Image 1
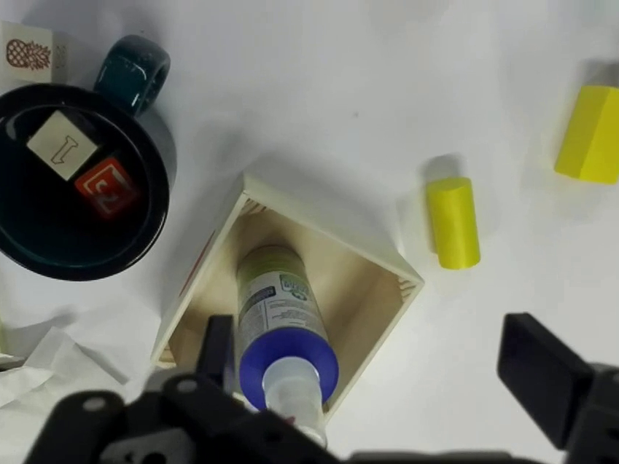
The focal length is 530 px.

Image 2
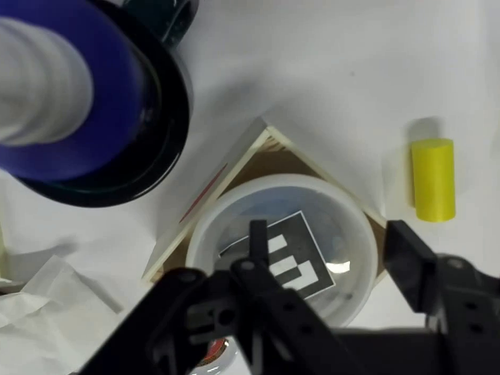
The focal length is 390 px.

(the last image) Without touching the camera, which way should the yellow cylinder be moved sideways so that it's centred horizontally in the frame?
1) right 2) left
2
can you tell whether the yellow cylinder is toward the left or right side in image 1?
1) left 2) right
2
